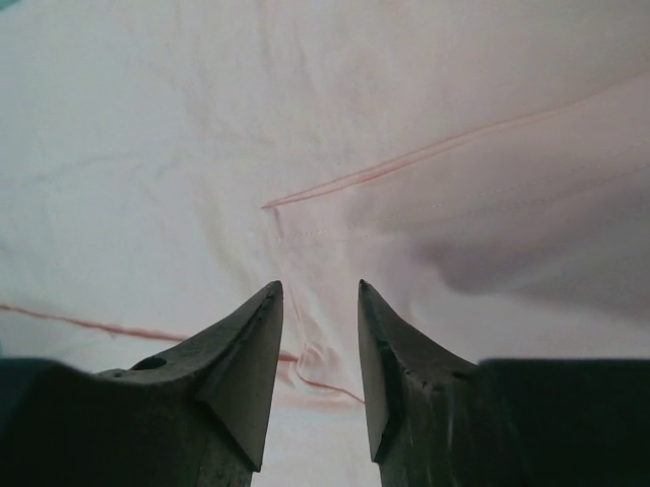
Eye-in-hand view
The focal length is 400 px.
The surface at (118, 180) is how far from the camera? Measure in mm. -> around 251 mm
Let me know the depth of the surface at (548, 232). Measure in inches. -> around 5.7 in
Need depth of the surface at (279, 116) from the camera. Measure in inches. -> around 7.1 in
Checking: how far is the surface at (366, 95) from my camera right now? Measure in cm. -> around 15.9 cm
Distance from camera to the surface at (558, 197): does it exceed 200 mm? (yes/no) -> no
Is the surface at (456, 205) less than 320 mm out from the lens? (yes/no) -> yes
